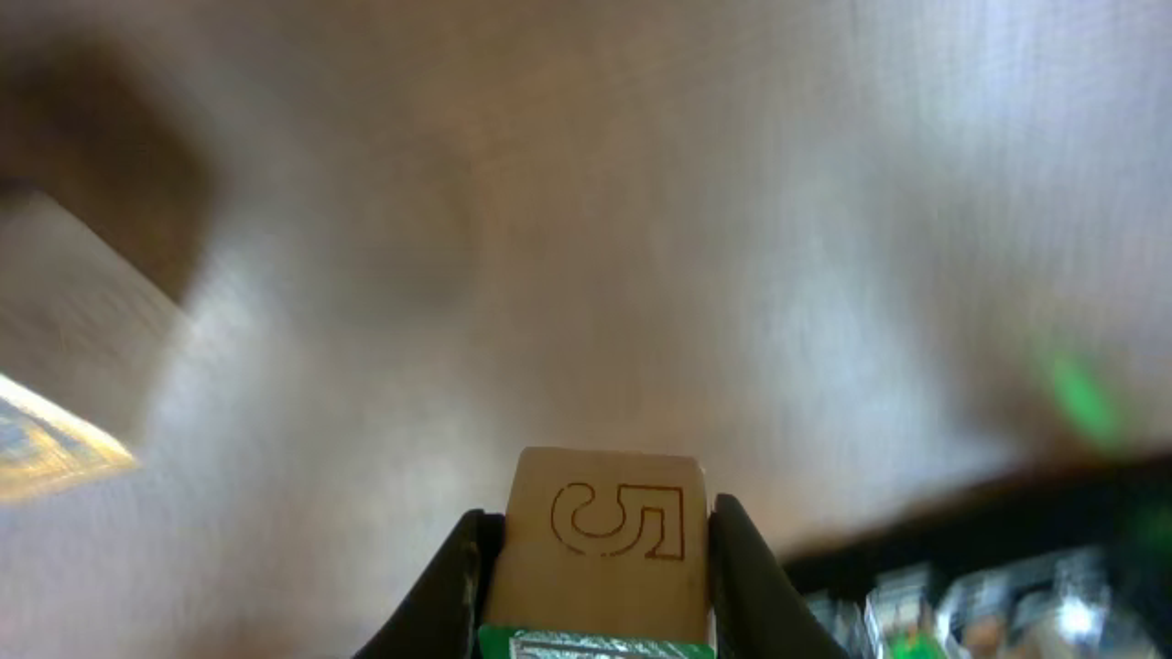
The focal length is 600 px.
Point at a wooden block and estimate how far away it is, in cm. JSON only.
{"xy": [599, 573], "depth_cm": 8.0}
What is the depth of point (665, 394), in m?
0.16
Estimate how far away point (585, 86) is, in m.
0.09
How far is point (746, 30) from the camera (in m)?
0.09
